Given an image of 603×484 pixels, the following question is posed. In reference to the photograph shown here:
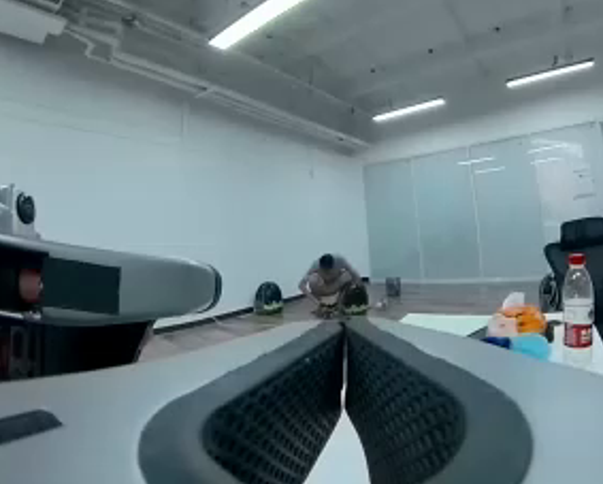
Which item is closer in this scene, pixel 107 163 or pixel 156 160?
pixel 107 163

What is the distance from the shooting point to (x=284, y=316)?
4.486 m

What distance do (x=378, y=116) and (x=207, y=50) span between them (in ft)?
9.631

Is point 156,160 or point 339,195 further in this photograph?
point 339,195

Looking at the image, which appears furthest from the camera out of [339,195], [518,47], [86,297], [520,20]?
[339,195]

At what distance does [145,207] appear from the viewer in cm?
362.7

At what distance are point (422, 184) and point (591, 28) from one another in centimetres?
380.7

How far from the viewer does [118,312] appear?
114 millimetres

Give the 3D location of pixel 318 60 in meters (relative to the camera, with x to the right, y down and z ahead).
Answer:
(0.214, -2.808, 4.477)

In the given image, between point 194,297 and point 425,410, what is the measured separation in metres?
0.097

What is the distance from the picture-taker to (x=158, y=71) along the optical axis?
3145 millimetres

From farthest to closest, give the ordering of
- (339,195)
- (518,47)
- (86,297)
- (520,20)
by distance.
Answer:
(339,195) → (518,47) → (520,20) → (86,297)

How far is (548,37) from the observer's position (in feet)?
10.126

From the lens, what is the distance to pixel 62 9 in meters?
2.210

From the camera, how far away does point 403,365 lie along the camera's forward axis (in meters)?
0.088

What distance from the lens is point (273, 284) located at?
4831 mm

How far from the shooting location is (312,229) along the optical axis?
218.14 inches

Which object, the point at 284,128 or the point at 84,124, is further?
the point at 284,128

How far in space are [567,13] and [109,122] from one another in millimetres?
6136

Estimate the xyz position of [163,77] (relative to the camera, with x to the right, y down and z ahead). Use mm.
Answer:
(-1646, -1789, 3262)

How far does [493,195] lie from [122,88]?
5.596m

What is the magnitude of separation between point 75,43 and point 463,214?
6.063 meters

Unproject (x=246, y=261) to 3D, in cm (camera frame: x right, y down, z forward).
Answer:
(-77.6, 27.7, 461.7)
